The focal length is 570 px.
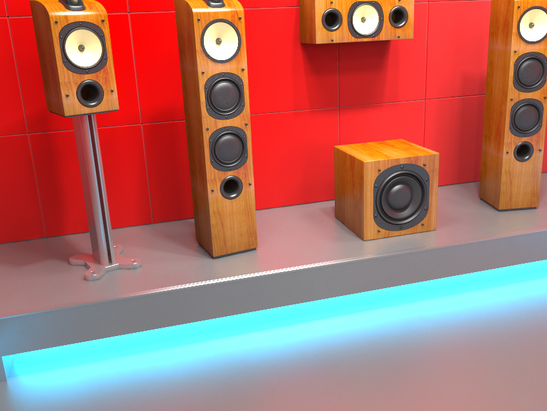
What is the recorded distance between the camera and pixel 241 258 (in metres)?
2.39

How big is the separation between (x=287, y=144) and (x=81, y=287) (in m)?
1.26

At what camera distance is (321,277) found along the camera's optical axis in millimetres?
2302

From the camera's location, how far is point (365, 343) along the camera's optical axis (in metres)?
2.19

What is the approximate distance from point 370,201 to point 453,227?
1.48ft

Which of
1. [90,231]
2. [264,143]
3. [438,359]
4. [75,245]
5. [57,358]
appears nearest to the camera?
[438,359]

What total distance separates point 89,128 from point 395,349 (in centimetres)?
143

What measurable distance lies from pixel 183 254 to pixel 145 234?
1.12ft

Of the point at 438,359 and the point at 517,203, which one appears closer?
the point at 438,359

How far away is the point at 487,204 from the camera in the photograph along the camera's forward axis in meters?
2.91

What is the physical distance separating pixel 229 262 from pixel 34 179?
3.38ft

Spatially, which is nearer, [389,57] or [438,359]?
[438,359]

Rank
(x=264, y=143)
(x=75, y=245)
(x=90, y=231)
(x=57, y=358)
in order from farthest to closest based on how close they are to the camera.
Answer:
(x=264, y=143), (x=75, y=245), (x=90, y=231), (x=57, y=358)

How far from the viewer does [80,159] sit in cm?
227

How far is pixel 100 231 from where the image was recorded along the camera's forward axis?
2.29 meters

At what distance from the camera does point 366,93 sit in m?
2.98

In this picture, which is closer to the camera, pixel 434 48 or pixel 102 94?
pixel 102 94

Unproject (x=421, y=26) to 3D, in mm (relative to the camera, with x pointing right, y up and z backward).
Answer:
(769, 930, -2952)

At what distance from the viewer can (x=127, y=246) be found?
2.59m

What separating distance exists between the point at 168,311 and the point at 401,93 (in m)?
1.70

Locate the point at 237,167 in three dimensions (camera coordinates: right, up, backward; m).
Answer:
(-0.15, 0.15, -2.33)

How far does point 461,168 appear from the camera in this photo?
3263 mm

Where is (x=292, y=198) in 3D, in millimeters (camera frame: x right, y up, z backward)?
(101, 36, -3031)
